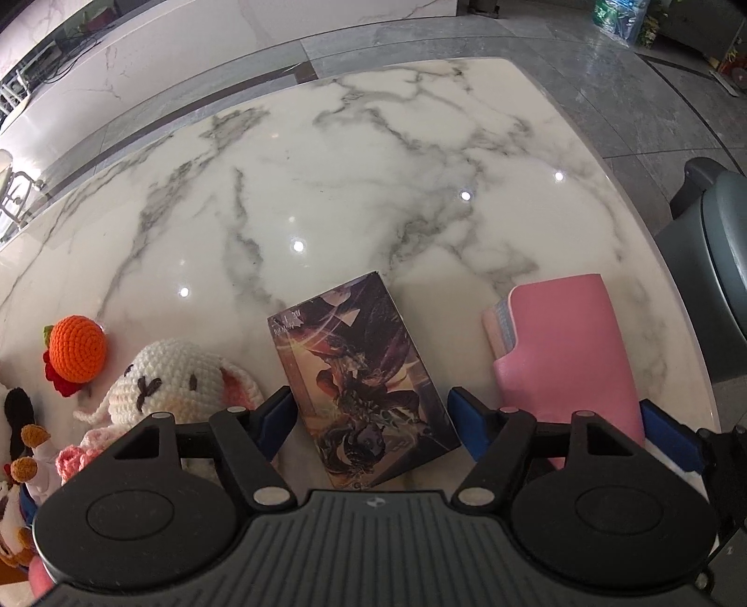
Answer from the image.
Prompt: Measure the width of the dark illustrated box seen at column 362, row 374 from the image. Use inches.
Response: Roughly 2.1 inches

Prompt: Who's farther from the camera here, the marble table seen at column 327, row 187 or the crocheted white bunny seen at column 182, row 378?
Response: The marble table

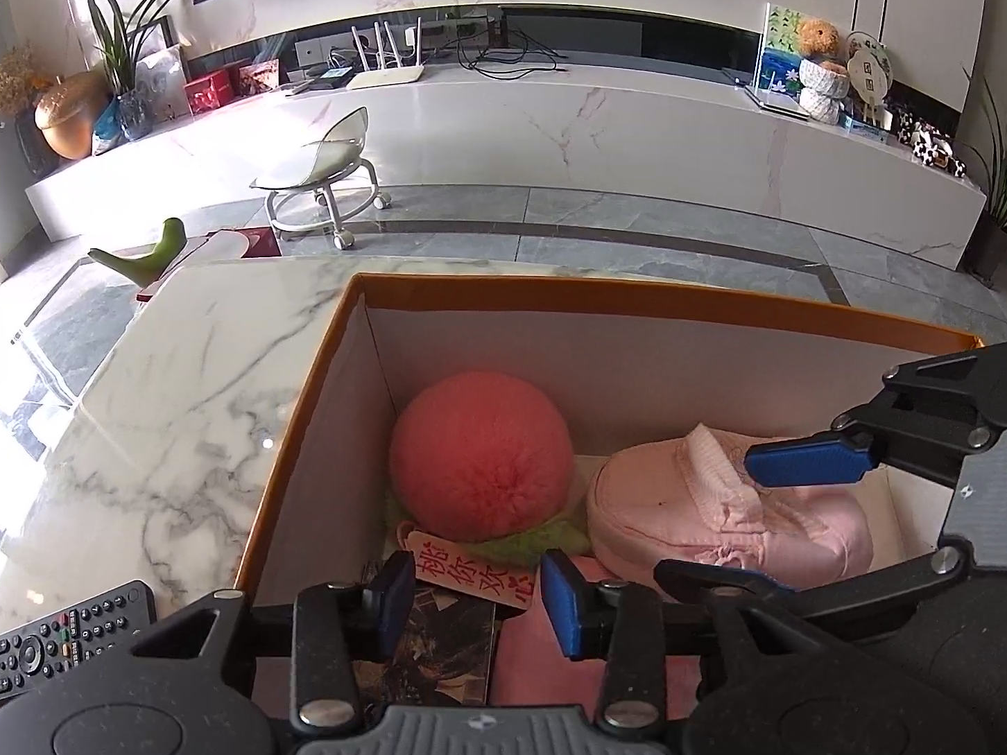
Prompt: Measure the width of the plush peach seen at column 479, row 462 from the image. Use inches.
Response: Roughly 3.0 inches

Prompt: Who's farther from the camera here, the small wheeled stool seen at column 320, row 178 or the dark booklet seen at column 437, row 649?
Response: The small wheeled stool

